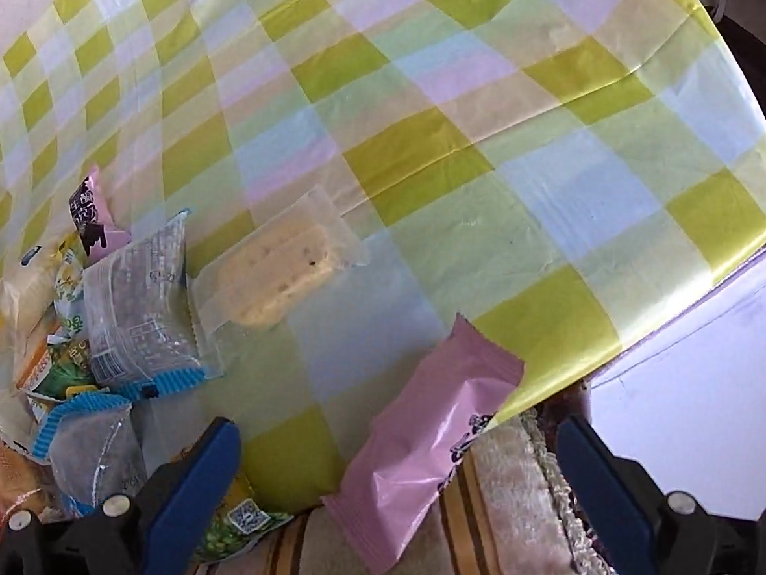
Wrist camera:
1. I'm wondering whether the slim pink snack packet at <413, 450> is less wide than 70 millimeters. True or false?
True.
